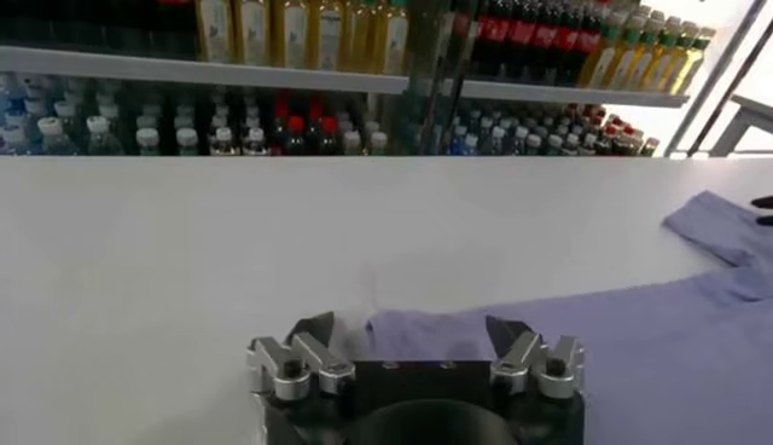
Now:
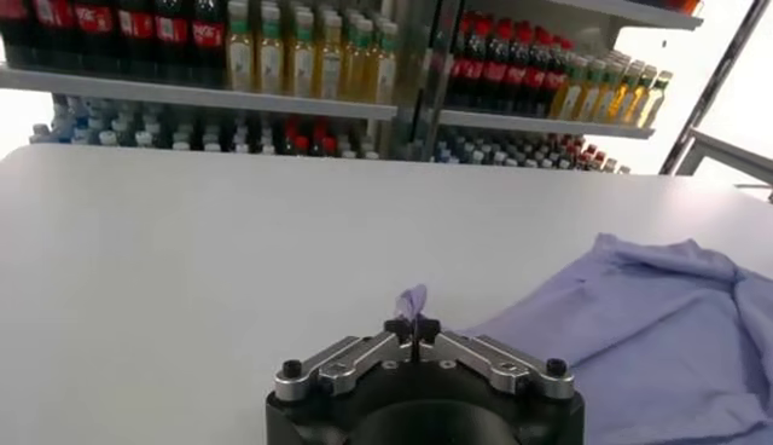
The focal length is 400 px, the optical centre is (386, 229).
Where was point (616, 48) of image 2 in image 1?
[644, 4]
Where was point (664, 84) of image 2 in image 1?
[705, 43]
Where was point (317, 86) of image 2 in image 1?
[312, 53]
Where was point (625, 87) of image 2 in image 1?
[661, 48]
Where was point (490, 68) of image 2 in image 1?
[517, 28]
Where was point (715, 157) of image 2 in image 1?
[762, 127]
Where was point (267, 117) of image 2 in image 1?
[252, 93]
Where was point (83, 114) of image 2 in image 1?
[20, 94]
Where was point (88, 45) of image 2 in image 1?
[4, 0]
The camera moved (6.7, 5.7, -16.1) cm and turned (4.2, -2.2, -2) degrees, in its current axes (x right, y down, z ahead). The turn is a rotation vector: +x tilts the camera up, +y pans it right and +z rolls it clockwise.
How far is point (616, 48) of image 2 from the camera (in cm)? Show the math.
Same point in image 1: (644, 4)
Lens distortion: small
Without the rotation = (644, 4) rotated by (-4.2, 2.2, 2) degrees = (663, 45)
Shift in x = 663 − 616 = 47 px
Pixels from centre = 663 − 386 = 277 px
Depth = (focal length × move right − pixels from centre × move ahead) ÷ shift = (400 × 6.7 − 277 × (-16.1)) ÷ 47 = (2680 − (-4459.7)) ÷ 47 = 7139.7 ÷ 47 = 151.9 cm
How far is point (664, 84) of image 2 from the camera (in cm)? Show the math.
Same point in image 1: (705, 43)
Lens distortion: small
Without the rotation = (705, 43) rotated by (-4.2, 2.2, 2) degrees = (727, 84)
Shift in x = 727 − 664 = 63 px
Pixels from centre = 727 − 386 = 341 px
Depth = (focal length × move right − pixels from centre × move ahead) ÷ shift = (400 × 6.7 − 341 × (-16.1)) ÷ 63 = (2680 − (-5490.1)) ÷ 63 = 8170.1 ÷ 63 = 129.7 cm
